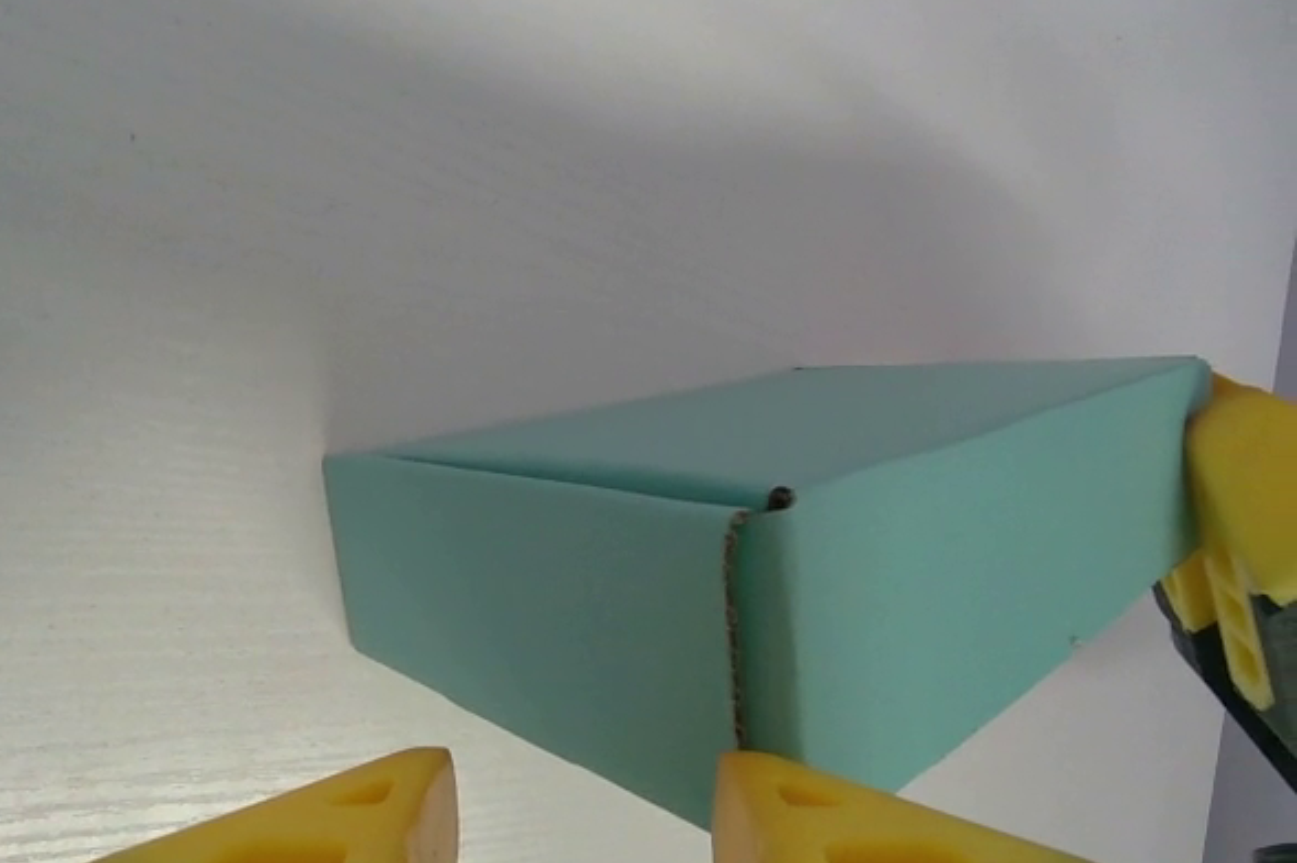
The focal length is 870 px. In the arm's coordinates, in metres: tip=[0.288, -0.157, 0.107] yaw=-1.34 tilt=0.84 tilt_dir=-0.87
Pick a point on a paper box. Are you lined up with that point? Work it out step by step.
Paper box: at (769, 560)
Spot straight below the gripper: (257, 621)
Gap right in the image ≈ 0.012 m
Gap up in the image ≈ 0.025 m
Image right, in the arm's axes = (cos(yaw), sin(yaw)) = (cos(-1.34), sin(-1.34)) = (0.229, -0.973)
Image up, in the arm's axes = (-sin(yaw), cos(yaw)) = (0.973, 0.229)
Move = gap right × image right + gap up × image up = 0.012 × (0.229, -0.973) + 0.025 × (0.973, 0.229) = (0.027, -0.006) m
Target = tip + move = (0.288, -0.157) + (0.027, -0.006) = (0.315, -0.163) m
Distance to move = √(0.027² + (-0.006)²) = 0.028 m
Lined up (within 0.02 m)? 0.028 ≥ 0.02, so no
